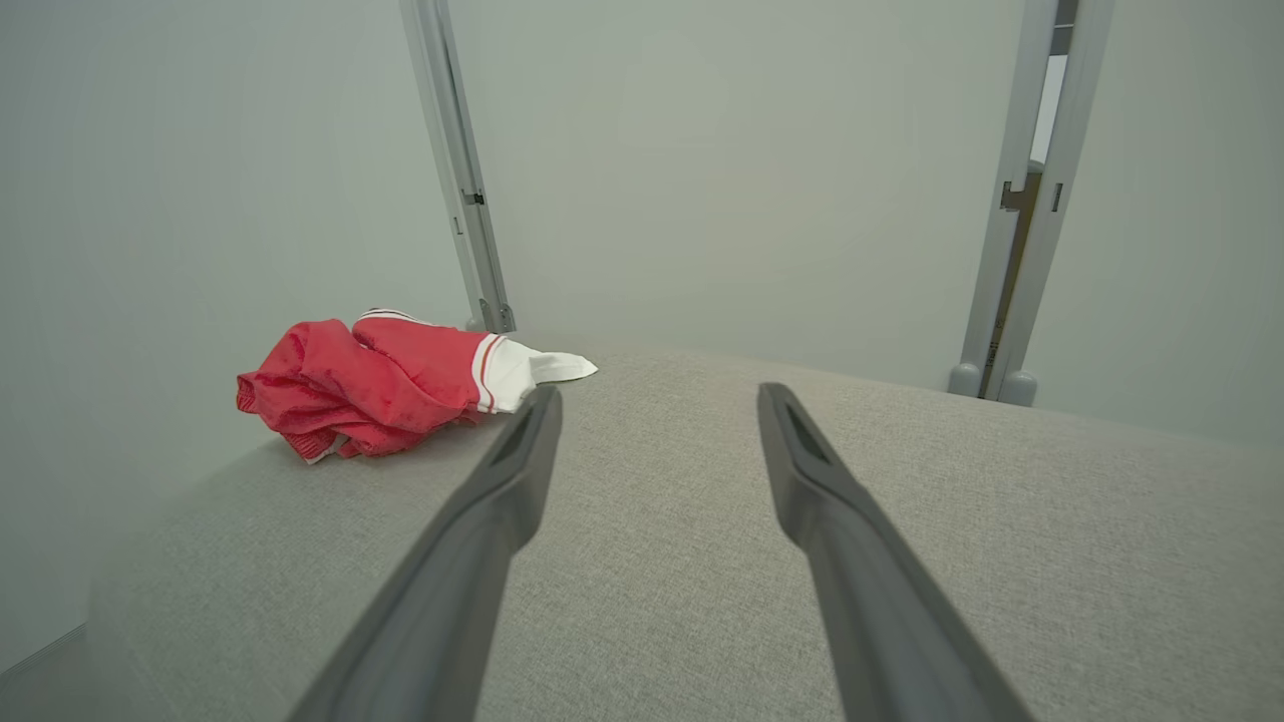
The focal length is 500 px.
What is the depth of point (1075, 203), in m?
0.599
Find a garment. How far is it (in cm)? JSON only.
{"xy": [354, 389], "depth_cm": 38.9}
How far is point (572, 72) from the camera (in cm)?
89.4
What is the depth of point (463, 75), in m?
1.021
